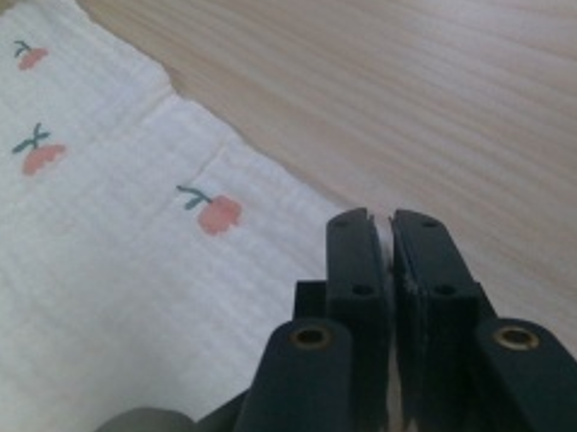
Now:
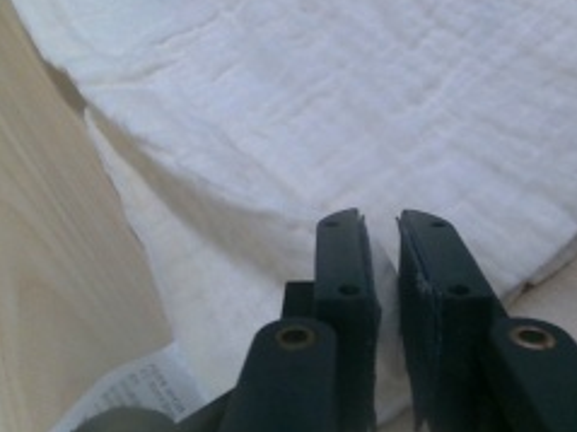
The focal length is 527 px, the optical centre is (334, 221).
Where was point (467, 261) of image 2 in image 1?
on the gripper
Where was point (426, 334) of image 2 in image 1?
on the gripper
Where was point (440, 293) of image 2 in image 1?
on the gripper
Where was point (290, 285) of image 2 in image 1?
on the gripper
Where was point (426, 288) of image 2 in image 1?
on the gripper
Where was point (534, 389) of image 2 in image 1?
on the gripper
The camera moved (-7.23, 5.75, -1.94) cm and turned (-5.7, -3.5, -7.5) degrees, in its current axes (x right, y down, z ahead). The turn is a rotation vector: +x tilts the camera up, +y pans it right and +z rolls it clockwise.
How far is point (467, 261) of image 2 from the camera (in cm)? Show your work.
Same point in image 1: it moves with the camera, so can't triangulate
Depth by eye ≈ 8.2 cm
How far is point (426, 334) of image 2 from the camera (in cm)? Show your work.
Same point in image 1: it moves with the camera, so can't triangulate
Depth by eye ≈ 7.7 cm
